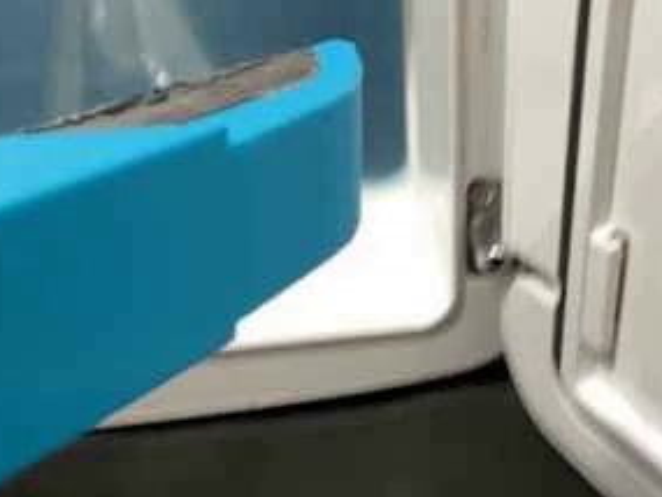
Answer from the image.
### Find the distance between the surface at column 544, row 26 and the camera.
Estimated at 23.9 centimetres.

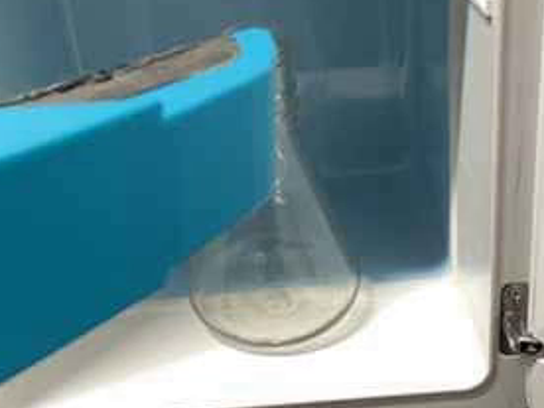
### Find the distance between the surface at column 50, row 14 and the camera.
Estimated at 46.2 centimetres.

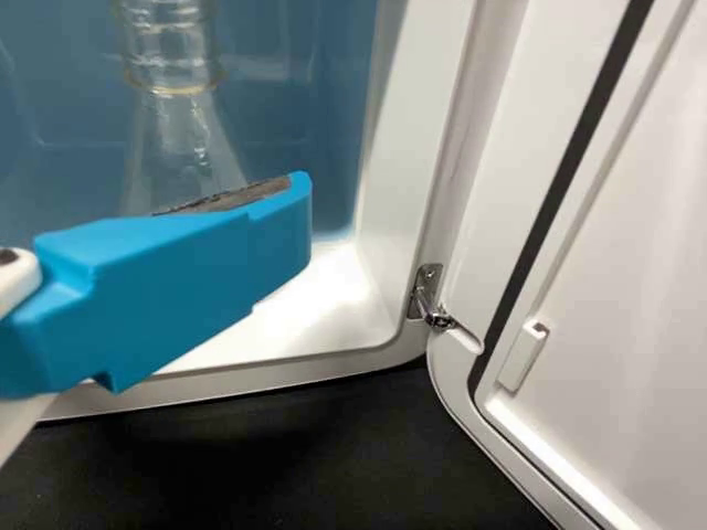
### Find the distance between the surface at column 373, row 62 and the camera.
Estimated at 22.9 centimetres.

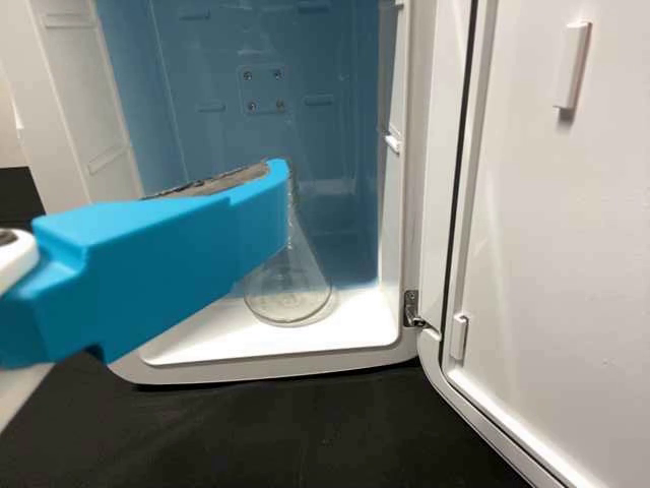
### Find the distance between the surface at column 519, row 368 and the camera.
Estimated at 26.3 centimetres.

